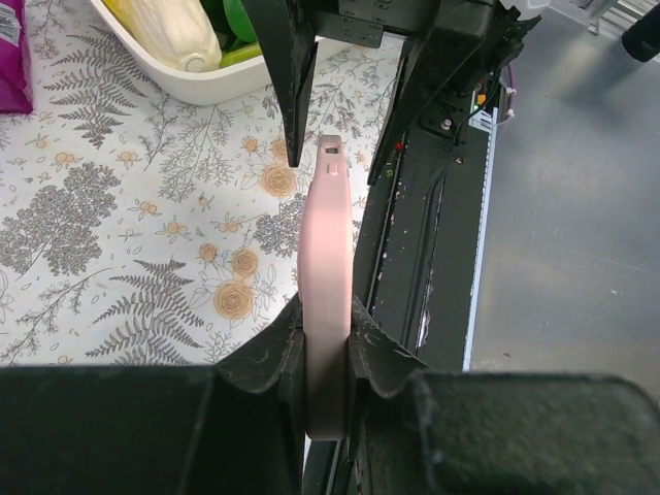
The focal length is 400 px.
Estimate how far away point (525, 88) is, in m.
0.624
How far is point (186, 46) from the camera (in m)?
0.380
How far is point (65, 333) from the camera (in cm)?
36.4
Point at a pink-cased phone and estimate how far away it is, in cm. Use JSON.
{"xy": [326, 222], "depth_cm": 9.9}
